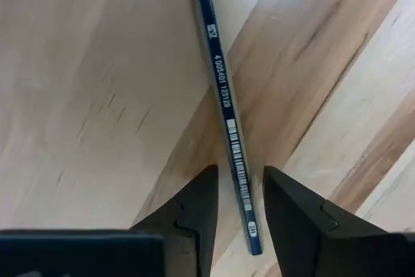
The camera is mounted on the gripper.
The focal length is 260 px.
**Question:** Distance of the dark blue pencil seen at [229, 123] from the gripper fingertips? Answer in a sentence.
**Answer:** From the end effector fingertips to the dark blue pencil seen at [229, 123] it is 1.0 inches.

